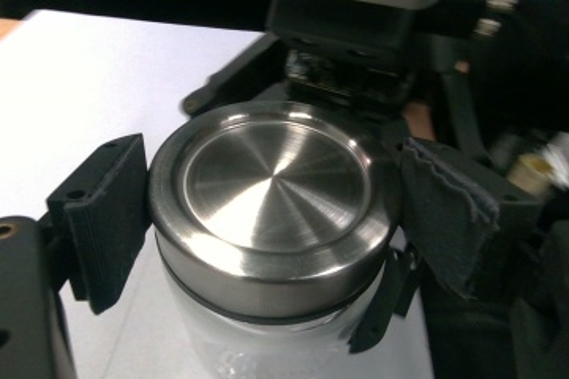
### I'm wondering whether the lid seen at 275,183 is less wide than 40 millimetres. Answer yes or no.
no

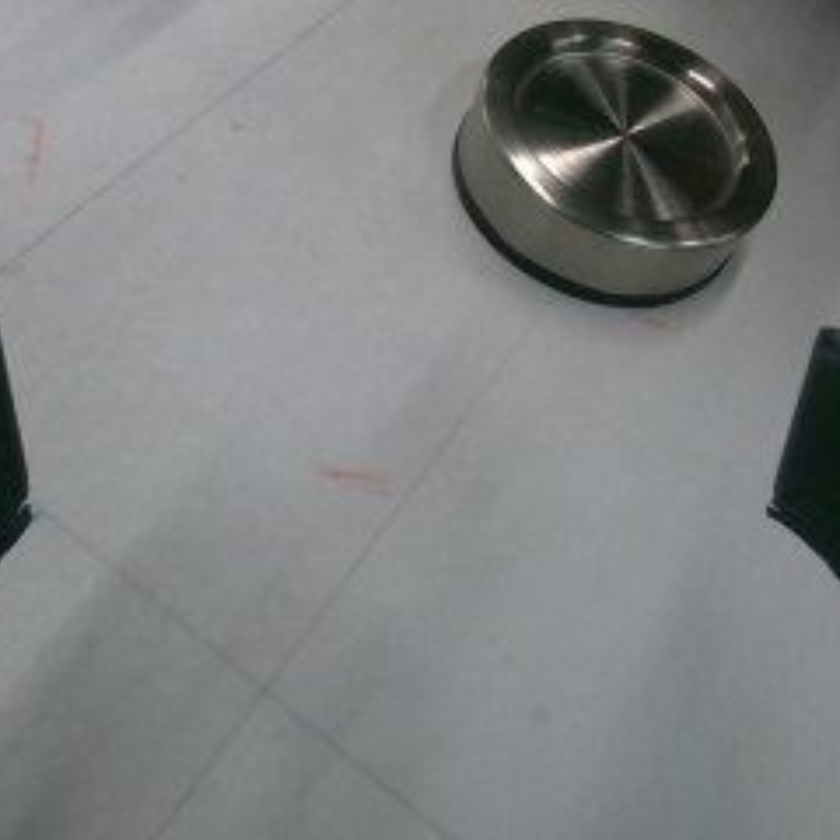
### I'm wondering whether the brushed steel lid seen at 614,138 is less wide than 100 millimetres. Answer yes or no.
yes

